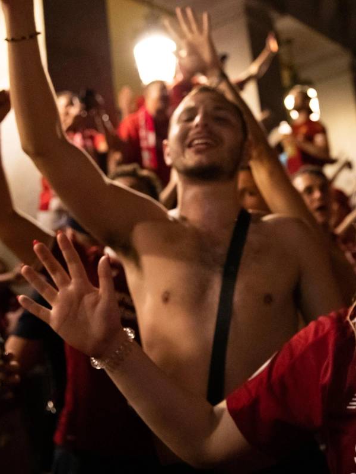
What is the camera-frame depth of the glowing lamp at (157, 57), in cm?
351.0
